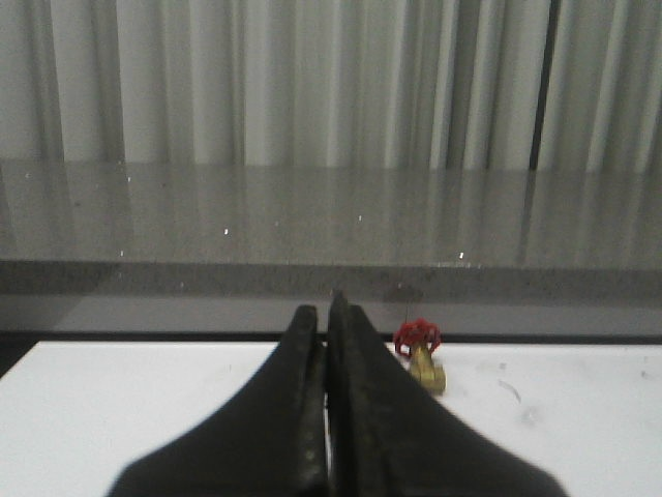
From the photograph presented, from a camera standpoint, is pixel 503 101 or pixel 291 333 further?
pixel 503 101

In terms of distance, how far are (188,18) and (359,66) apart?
1.242 feet

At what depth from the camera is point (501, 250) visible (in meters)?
0.625

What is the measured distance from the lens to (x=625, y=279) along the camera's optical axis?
0.572 m

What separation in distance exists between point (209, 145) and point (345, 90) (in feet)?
1.098

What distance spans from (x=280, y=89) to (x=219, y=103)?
0.144 m

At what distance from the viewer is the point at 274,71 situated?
1111 millimetres

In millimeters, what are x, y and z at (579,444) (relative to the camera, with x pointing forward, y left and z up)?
(428, -208, -183)

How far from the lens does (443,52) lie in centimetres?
110.8

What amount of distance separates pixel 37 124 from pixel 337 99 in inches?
26.41

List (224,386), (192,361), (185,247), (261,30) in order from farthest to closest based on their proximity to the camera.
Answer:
(261,30), (185,247), (192,361), (224,386)

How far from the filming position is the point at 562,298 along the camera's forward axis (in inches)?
22.78

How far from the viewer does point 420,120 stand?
1172 mm

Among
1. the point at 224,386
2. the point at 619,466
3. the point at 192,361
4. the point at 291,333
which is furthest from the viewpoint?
the point at 192,361

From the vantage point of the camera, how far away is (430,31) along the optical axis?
1114 mm

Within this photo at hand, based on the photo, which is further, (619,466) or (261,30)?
(261,30)

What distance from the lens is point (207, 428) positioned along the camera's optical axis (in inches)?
2.79

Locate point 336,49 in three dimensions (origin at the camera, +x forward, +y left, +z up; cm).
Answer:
(108.8, -1.0, 37.7)

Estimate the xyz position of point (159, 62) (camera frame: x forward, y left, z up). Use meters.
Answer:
(1.118, 0.377, 0.356)

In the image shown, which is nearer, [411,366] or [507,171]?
[411,366]

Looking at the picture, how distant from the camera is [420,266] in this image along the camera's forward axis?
56.6 centimetres

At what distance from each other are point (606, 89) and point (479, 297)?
81.2 cm

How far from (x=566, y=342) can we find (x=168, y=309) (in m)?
0.467
